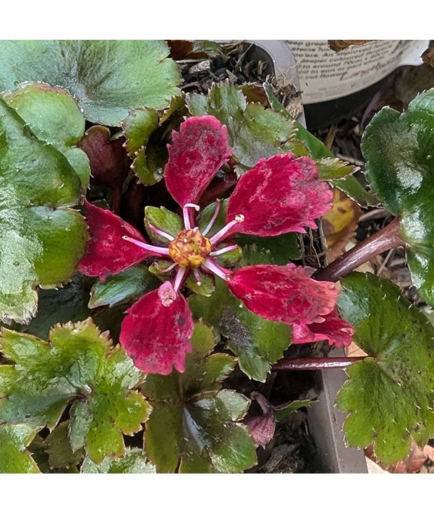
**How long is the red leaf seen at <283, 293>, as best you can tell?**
Approx. 2.2 centimeters.

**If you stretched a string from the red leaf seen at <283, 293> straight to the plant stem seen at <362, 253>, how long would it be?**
Approx. 4.6 centimeters.

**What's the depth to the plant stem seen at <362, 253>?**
Approx. 21.6 centimeters.

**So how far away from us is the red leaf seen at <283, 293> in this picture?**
Approx. 17.7 centimeters.

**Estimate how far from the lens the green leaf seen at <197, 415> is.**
Approx. 20.0 centimeters.

